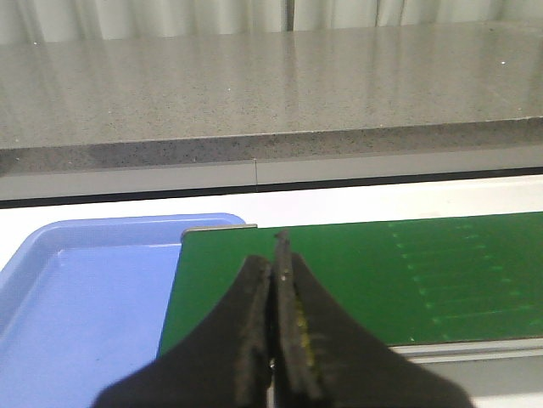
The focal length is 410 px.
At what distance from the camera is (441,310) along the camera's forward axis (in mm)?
332

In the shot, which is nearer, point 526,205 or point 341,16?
point 526,205

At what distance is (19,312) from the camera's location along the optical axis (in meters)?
0.437

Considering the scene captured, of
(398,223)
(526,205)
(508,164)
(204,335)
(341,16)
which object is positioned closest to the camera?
(204,335)

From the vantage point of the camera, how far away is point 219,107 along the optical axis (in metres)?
0.660

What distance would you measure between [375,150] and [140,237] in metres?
0.336

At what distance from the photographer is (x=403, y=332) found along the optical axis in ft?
1.041

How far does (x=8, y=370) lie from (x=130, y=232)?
188mm

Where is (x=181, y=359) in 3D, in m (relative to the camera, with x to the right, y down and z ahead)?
(-0.014, 0.028, 0.067)

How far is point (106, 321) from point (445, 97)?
21.71 inches

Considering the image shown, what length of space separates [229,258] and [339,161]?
0.861 feet

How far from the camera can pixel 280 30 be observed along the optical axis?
1.070 metres

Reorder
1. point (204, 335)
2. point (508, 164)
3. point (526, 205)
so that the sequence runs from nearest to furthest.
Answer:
point (204, 335) < point (526, 205) < point (508, 164)

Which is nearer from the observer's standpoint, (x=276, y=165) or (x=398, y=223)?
(x=398, y=223)

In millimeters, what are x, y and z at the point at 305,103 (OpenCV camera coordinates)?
(53, -128, 653)

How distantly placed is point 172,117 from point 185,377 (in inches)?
23.63

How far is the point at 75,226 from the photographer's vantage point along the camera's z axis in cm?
51.5

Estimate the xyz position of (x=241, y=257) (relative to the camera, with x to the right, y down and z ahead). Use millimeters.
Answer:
(-30, 69, 401)

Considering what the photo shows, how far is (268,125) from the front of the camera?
591mm

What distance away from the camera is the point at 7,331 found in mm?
414

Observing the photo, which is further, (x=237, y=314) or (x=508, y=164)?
(x=508, y=164)

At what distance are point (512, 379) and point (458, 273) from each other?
90 mm

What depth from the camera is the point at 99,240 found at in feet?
1.711
